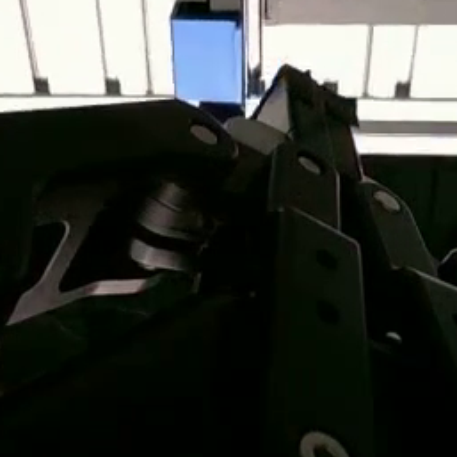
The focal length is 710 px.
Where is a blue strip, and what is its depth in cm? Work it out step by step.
Position in the image: (207, 45)
Endpoints: (208, 20), (208, 100)
Size in the image = 100 - 20 = 80 px
Actual size ≈ 2.5 cm
Distance = focal length * actual size / size in the image = 710 * 2.5 / 80 = 22.2 cm
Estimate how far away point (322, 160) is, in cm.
12.7
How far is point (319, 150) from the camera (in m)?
0.138
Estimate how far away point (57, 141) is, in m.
0.096
